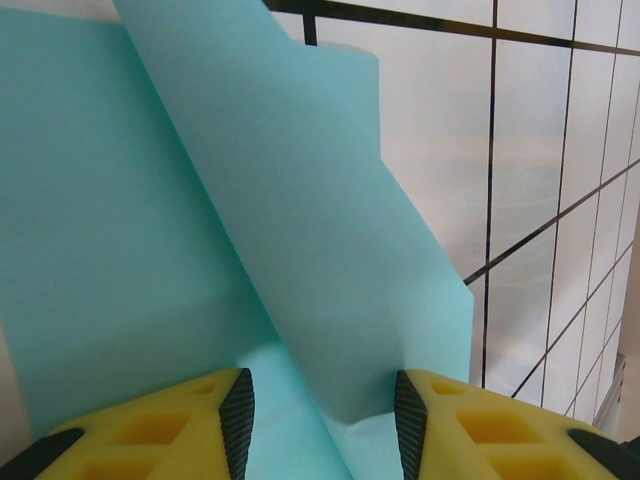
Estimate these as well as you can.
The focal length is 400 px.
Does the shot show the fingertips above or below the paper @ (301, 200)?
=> below
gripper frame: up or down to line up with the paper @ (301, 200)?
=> up
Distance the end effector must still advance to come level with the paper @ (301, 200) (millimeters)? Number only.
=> 11
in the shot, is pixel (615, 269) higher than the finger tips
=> yes
